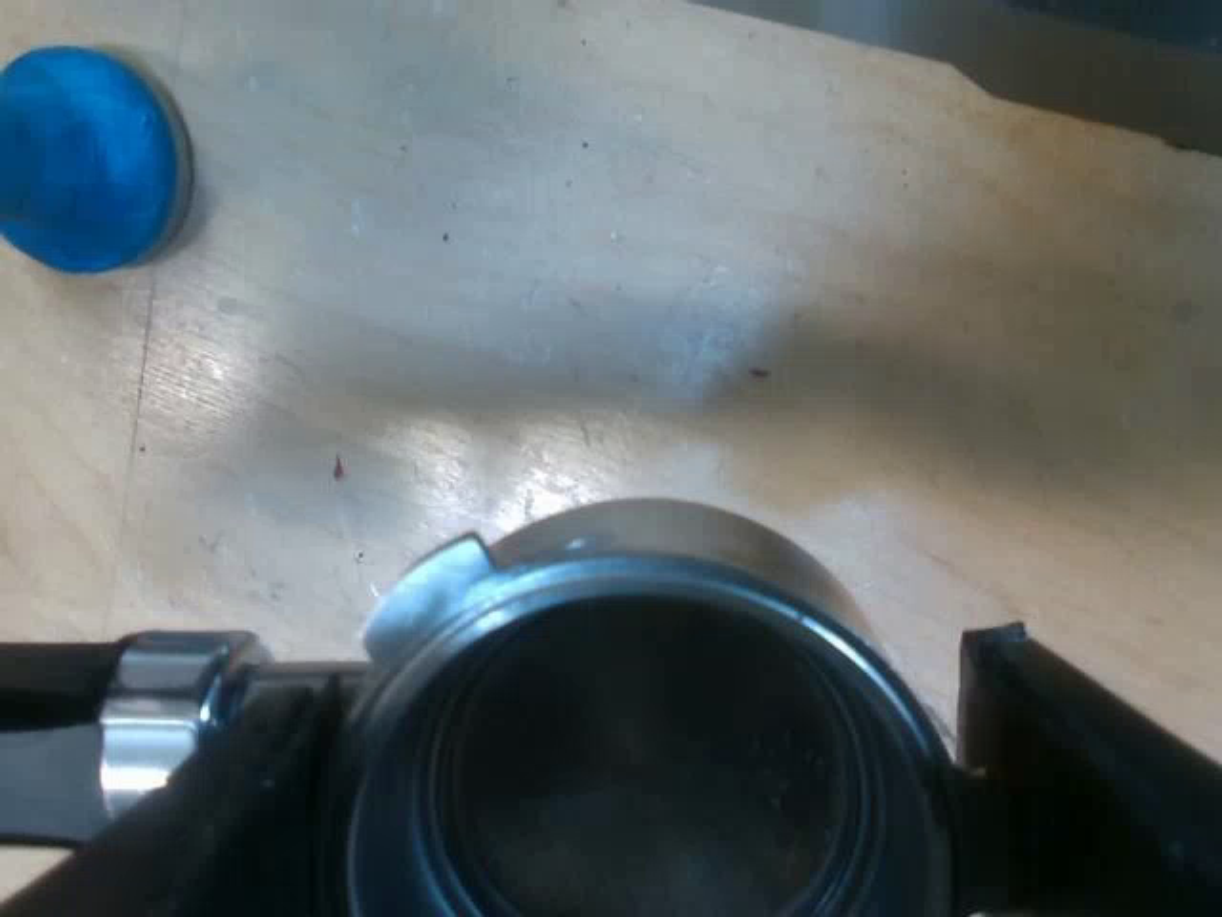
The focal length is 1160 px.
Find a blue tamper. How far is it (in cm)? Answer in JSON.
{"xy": [86, 157], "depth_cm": 25.1}
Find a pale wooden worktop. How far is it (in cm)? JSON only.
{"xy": [573, 249], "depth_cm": 25.5}
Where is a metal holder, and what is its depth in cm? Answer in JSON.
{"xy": [650, 765], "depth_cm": 12.9}
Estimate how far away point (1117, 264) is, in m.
0.231
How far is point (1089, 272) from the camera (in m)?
0.232
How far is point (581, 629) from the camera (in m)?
0.127
